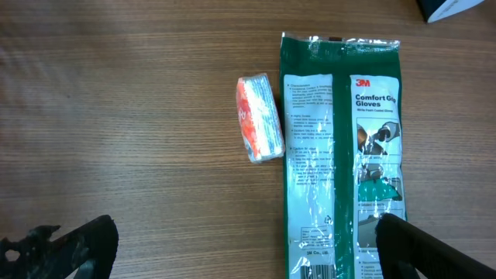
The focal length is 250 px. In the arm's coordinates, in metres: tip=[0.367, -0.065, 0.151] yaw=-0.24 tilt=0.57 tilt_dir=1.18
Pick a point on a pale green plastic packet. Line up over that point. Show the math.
Pale green plastic packet: pixel (339, 86)
Spot straight below the gripper: (232, 190)
Error right in the image ≈ 0.111 m
Error up in the image ≈ 0.109 m
Image right, in the arm's axes = (cos(yaw), sin(yaw)) = (cos(-0.24), sin(-0.24)) = (0.971, -0.238)
Image up, in the arm's axes = (-sin(yaw), cos(yaw)) = (0.238, 0.971)
Move = error right × image right + error up × image up = 0.111 × (0.971, -0.238) + 0.109 × (0.238, 0.971) = (0.134, 0.079) m
Goal = tip + move = (0.367, -0.065) + (0.134, 0.079) = (0.501, 0.014) m
Length of the move = √(0.134² + 0.079²) = 0.156 m
Lined up before moving (within 0.02 m)? 0.156 ≥ 0.02, so no
